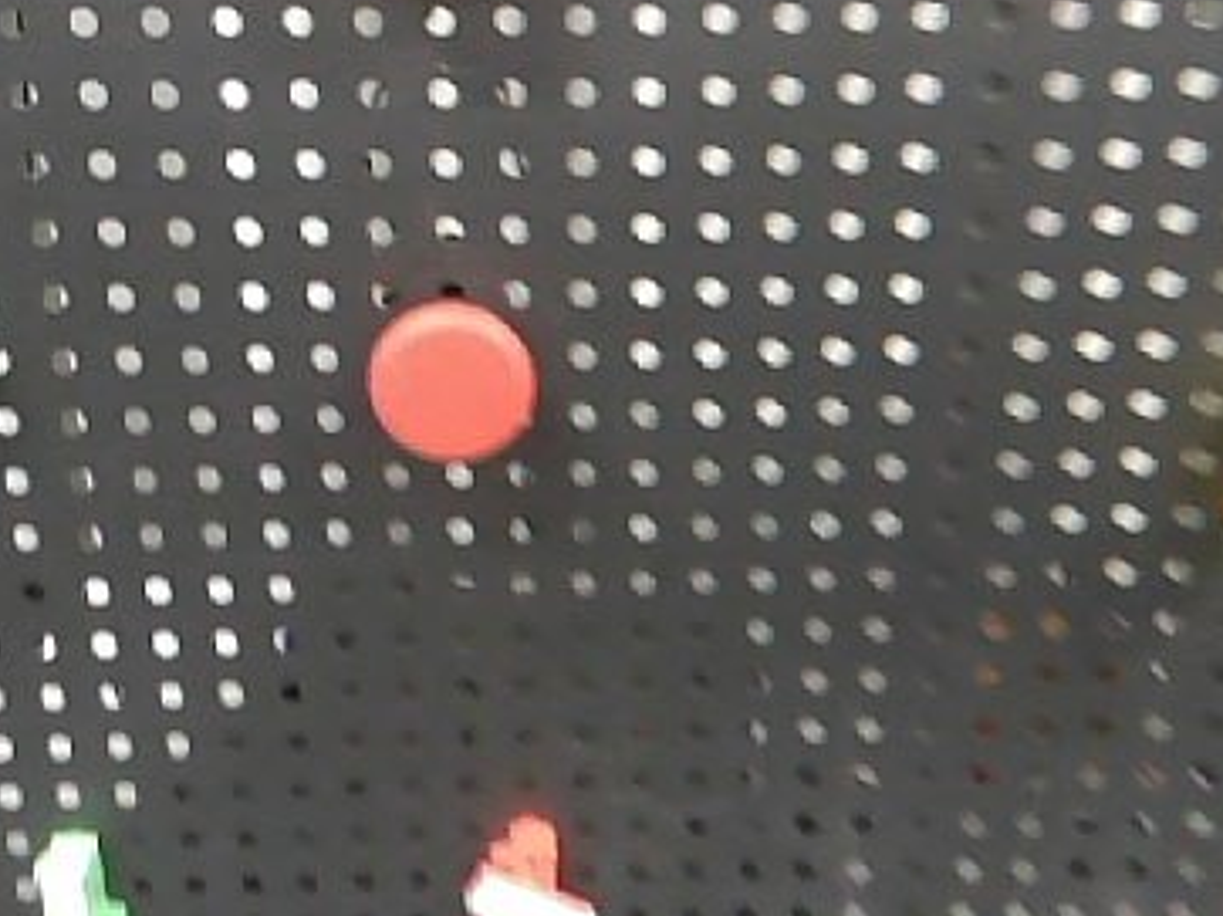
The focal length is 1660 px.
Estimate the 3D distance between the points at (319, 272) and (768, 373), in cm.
11.3
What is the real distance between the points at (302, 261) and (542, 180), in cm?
6.0
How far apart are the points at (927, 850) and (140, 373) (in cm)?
25.4
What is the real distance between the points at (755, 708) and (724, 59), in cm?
17.3
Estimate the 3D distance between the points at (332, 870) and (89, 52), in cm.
22.8
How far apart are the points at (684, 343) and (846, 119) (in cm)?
6.5
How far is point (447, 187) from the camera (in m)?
0.392
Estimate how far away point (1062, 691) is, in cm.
45.7
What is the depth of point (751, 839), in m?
0.477
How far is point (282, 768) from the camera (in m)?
0.459
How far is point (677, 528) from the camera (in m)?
0.432
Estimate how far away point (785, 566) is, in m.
0.439
